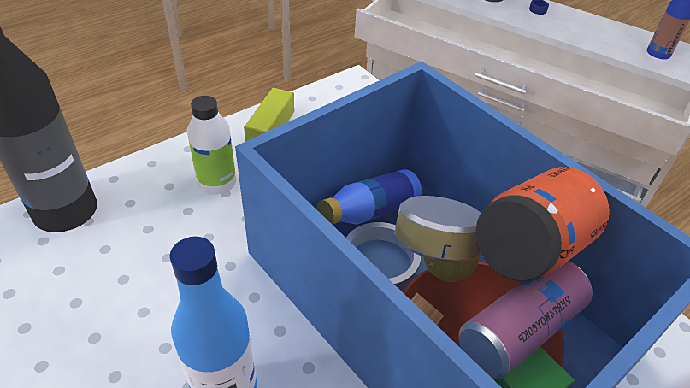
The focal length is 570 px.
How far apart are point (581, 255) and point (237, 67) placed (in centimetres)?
182.6

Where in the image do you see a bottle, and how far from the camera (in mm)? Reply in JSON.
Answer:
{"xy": [210, 147], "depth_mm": 692}

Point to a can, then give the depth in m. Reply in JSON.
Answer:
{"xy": [438, 228], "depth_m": 0.505}

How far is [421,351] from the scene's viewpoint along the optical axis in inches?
17.49

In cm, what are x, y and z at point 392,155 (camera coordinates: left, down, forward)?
(-6.2, -5.1, 74.5)

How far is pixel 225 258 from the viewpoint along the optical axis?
2.225 feet

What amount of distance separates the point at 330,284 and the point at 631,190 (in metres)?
1.417

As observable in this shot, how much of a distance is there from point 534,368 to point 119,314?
430 mm

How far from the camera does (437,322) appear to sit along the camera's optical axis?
1.789 feet

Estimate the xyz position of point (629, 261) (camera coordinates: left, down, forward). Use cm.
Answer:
(-28.2, 6.6, 55.6)

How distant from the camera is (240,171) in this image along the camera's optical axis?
0.582m

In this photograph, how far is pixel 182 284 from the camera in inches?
15.72

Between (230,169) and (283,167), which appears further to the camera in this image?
(230,169)

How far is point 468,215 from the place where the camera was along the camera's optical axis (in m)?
0.538

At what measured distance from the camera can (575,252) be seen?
487 millimetres

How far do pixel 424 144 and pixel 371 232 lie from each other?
13.7cm

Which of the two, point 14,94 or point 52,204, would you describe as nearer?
point 14,94

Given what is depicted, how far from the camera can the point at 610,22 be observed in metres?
1.499

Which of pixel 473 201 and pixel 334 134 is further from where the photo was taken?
pixel 473 201
